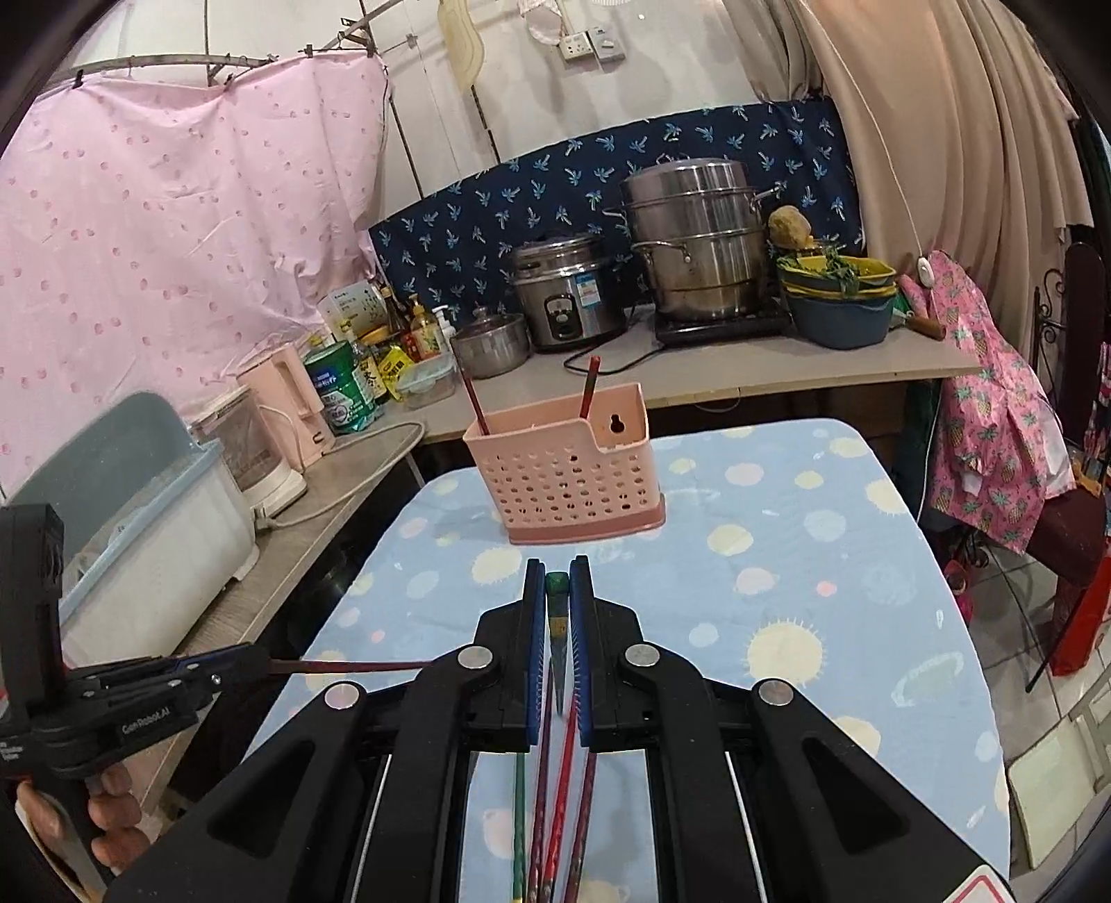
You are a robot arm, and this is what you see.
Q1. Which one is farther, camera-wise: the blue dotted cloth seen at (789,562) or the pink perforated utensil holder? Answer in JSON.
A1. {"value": "pink perforated utensil holder"}

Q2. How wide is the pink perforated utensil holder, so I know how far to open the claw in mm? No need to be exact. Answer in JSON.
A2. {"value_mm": 182}

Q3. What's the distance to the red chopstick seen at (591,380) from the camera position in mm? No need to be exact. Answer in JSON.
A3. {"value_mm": 373}

